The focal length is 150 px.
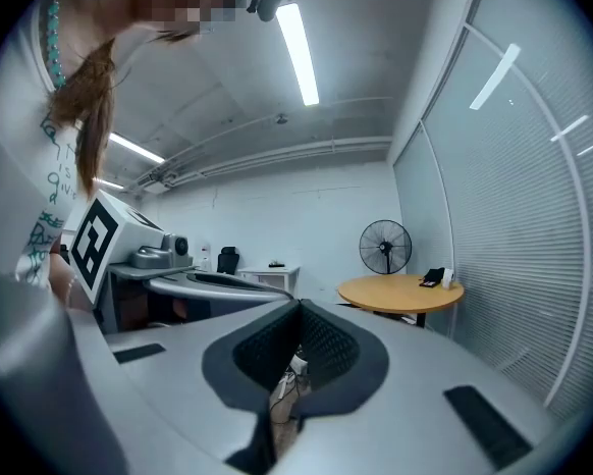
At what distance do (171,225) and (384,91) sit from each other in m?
5.469

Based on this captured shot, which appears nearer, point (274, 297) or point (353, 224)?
point (274, 297)

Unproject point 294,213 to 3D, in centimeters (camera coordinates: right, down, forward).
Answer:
(-3.0, -43.8, 277.0)

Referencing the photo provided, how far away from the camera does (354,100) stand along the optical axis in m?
1.513

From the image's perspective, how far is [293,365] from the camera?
1.101 m

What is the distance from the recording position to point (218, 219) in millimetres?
3182

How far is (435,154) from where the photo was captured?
1025 mm

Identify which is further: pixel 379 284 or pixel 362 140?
pixel 362 140

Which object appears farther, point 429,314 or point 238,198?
point 238,198

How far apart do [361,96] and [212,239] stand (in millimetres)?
4031

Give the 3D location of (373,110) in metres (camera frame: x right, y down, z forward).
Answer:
(1.267, -2.083, 1.873)

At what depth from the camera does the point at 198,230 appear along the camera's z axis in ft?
10.830

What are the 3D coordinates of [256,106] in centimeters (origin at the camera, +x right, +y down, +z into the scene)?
(-69.4, -215.4, 199.5)

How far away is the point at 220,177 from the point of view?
3268 mm

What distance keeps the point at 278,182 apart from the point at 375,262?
2.246m

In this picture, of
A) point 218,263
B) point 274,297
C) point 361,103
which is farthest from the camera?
point 218,263

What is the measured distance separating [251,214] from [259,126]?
1.680 meters

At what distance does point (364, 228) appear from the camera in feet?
8.019

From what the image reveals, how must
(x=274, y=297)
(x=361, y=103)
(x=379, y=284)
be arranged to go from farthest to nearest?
(x=361, y=103) → (x=379, y=284) → (x=274, y=297)

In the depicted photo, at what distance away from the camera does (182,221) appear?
3462mm

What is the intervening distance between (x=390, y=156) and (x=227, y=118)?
3049mm

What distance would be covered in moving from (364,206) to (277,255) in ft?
5.824

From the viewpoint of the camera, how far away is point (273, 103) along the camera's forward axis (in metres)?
1.955
